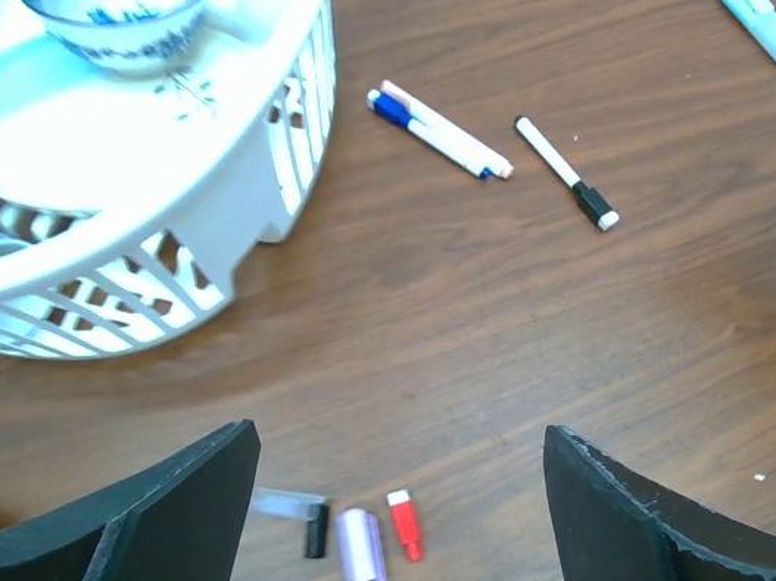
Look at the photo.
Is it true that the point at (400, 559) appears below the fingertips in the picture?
Yes.

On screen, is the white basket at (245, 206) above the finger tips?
Yes.

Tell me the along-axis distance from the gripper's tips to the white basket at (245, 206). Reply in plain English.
Along where the gripper points, the separation between its tips and the white basket at (245, 206) is 18.5cm.

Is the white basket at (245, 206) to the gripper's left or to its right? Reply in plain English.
To bring the tool in line with the white basket at (245, 206), nudge it left.

